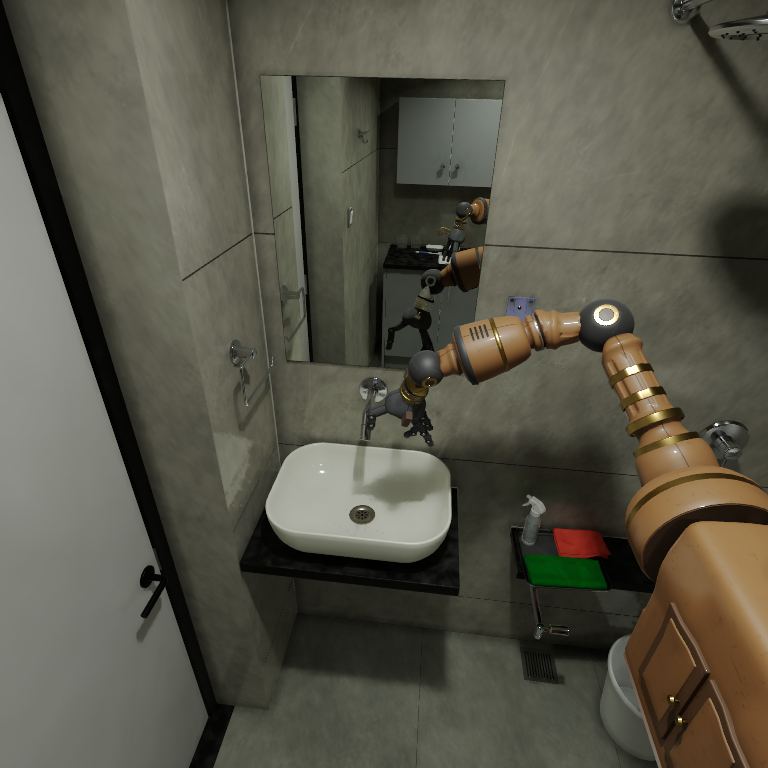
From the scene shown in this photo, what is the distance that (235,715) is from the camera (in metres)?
1.609

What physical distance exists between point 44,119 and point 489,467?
1.288m

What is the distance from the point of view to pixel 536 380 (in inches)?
50.24

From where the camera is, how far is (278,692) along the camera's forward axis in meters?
1.674

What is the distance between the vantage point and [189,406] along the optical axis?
0.992 metres

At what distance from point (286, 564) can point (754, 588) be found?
1.000 meters

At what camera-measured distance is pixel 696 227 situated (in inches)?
41.01

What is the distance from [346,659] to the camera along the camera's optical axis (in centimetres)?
177.8

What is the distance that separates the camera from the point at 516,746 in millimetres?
1550

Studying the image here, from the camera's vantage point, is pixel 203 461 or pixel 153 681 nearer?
pixel 203 461

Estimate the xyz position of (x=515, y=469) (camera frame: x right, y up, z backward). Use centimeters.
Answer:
(39.8, -25.9, -143.6)

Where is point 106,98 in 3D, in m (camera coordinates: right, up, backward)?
(-0.416, 0.428, -0.712)

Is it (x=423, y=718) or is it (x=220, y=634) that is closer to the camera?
(x=220, y=634)

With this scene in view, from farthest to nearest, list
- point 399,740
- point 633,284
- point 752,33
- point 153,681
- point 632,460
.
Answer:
point 399,740 → point 632,460 → point 153,681 → point 633,284 → point 752,33

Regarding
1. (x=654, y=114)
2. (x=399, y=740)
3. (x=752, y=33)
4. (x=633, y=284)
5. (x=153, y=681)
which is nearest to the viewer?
(x=752, y=33)

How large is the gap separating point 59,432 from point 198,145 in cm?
57.3

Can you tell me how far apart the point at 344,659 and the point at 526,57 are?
1.920 metres

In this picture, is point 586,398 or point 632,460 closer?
point 586,398

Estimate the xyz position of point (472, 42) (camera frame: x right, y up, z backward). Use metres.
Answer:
(0.171, 0.662, -0.921)

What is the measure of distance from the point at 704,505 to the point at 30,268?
106.2 cm

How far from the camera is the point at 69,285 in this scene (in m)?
0.830

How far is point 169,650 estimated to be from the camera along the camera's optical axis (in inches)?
50.99

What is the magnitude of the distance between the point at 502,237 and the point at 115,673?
1316mm
